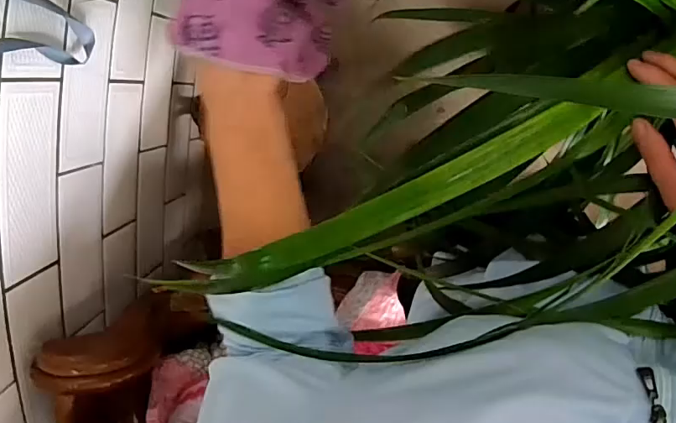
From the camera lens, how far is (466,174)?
29.3 cm

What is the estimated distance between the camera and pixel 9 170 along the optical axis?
582mm

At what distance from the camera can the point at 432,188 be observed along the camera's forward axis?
29.3 cm

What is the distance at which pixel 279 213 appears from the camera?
0.364 m

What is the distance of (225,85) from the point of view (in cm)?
33.8

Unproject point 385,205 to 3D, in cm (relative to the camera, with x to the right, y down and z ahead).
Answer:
(2.7, -0.3, 29.5)

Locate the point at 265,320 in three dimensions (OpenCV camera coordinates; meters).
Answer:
(-0.050, 0.075, 0.349)

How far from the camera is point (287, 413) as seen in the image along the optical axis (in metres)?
0.262

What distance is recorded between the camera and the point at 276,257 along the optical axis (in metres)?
0.335

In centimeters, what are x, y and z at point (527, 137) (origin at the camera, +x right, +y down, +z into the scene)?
(11.5, -4.6, 29.8)

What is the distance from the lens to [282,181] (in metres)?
0.361

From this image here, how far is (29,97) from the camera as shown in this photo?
1.989ft
